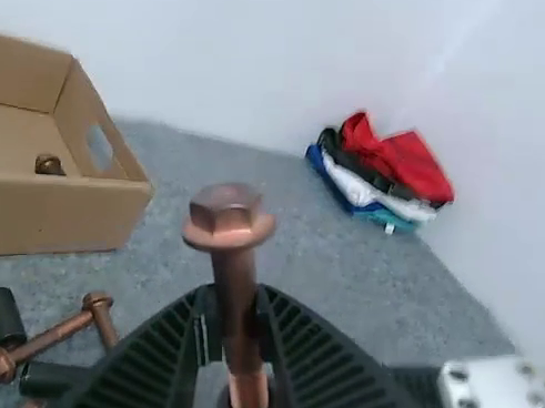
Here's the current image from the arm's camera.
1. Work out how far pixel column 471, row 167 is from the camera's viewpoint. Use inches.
Pixel column 471, row 167 sits about 28.8 in away.
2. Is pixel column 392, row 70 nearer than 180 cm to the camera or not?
Yes
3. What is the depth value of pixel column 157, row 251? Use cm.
Its depth is about 41.9 cm.
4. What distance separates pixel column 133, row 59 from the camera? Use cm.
Roughly 53.5 cm from the viewpoint.
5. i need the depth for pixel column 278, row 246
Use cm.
It's roughly 53.1 cm from the lens.
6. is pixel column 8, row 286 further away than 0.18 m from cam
Yes
